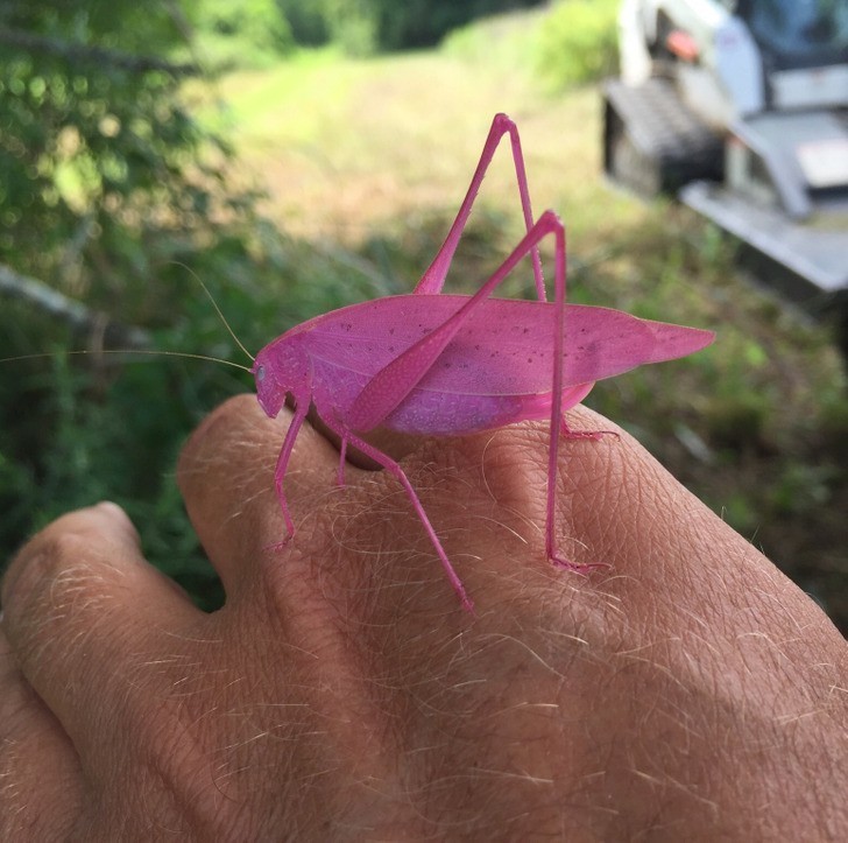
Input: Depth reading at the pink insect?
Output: Around 5.2 inches
